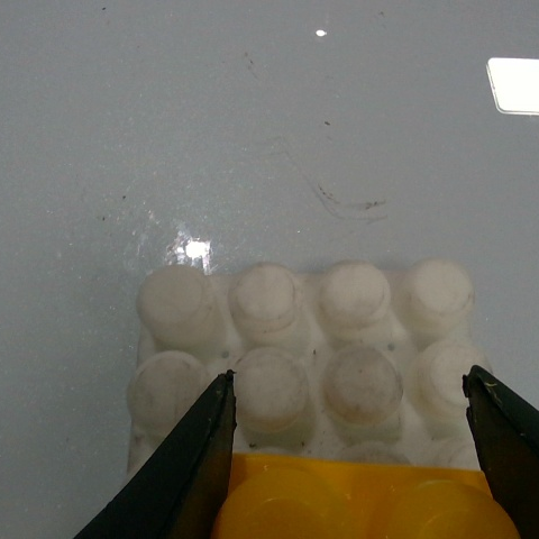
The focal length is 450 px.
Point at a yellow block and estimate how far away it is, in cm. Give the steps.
Location: (354, 508)
Edge pixels: (227, 496), (492, 496)
Size in pixels = 492 - 227 = 265 px
Physical size ~ 4.7 cm
Depth = focal length * physical size / size in pixels = 450 * 4.7 / 265 = 8.0 cm
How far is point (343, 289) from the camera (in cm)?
15.3
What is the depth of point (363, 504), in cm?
8.0
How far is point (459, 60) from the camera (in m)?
0.25
